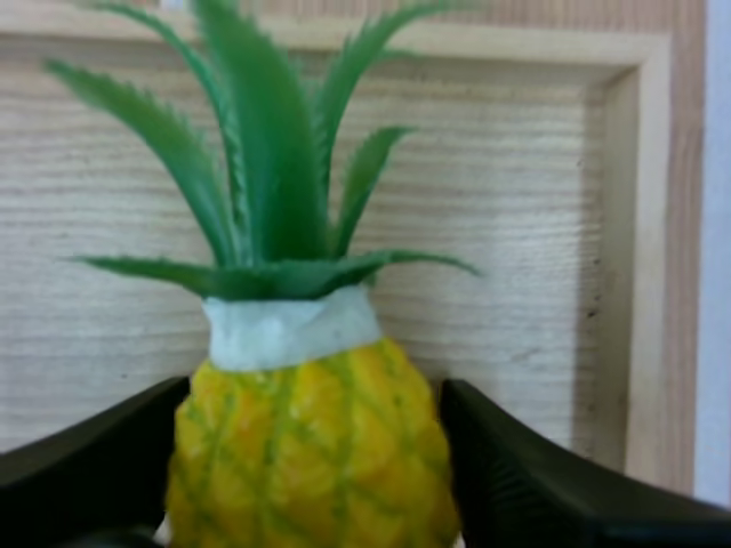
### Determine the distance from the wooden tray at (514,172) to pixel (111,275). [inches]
4.5in

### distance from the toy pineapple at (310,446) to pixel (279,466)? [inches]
0.2in

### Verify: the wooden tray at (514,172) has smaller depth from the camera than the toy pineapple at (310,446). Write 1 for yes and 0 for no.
0

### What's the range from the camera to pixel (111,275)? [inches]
4.7in

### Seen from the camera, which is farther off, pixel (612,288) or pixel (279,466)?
Pixel (612,288)

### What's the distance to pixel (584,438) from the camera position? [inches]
5.0in

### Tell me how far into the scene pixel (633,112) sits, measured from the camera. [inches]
4.4in

